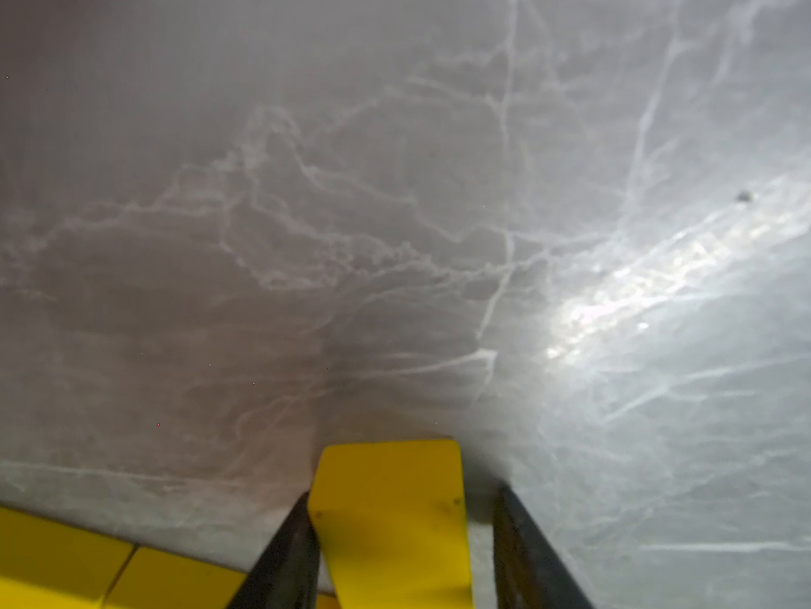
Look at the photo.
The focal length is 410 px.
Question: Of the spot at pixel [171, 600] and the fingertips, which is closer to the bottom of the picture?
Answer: the spot at pixel [171, 600]

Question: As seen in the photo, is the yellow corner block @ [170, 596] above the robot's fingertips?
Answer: no

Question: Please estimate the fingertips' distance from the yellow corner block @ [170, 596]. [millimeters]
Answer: 65 millimeters

